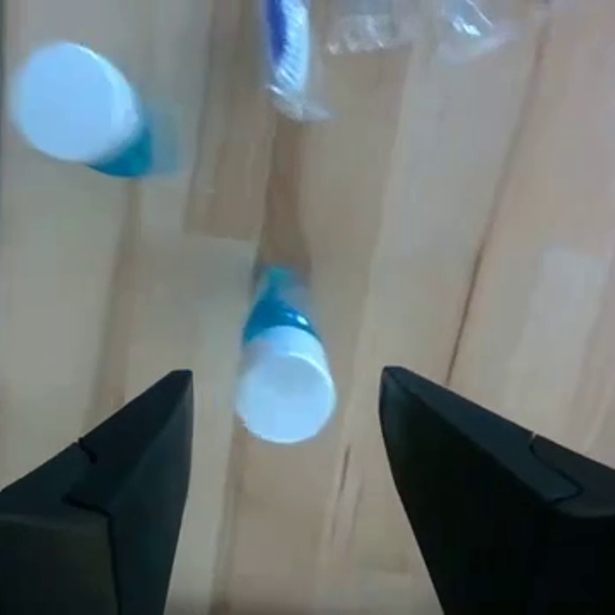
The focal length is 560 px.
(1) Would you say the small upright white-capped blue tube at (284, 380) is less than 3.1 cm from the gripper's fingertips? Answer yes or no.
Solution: Yes.
